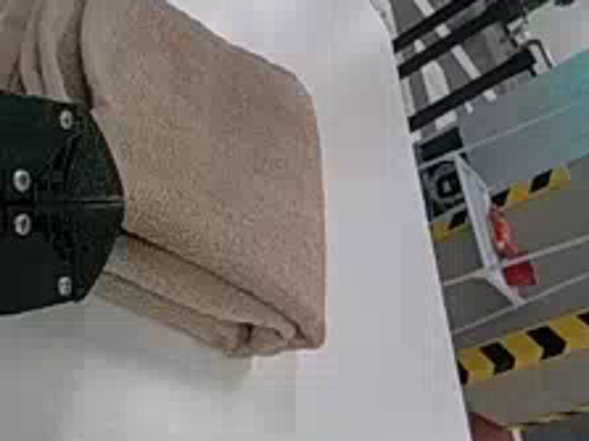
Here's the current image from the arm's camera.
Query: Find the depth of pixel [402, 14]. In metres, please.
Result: 4.76
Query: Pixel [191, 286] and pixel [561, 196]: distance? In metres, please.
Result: 2.26
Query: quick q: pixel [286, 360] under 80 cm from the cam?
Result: Yes.
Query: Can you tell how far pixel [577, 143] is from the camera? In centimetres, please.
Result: 227
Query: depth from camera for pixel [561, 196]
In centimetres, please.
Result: 222
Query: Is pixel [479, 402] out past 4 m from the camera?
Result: No.
